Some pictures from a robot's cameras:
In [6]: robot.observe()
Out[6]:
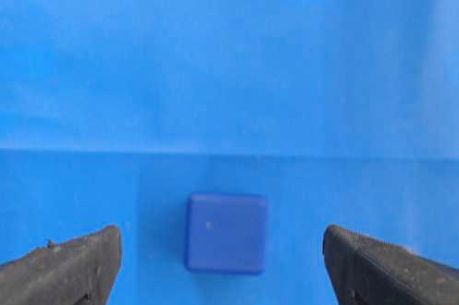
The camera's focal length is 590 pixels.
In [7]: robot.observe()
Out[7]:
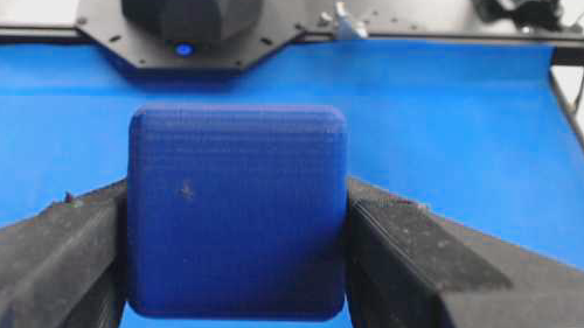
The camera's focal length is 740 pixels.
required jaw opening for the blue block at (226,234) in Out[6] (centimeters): 4.0
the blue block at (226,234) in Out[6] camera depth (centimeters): 29.0
